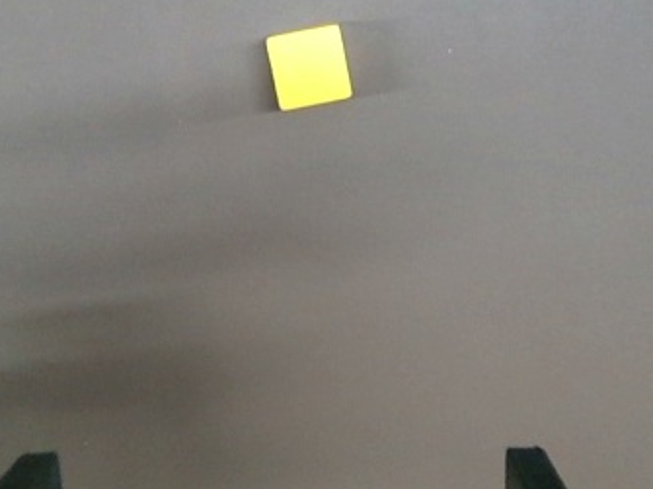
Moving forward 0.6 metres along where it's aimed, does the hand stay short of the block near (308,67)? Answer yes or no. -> no
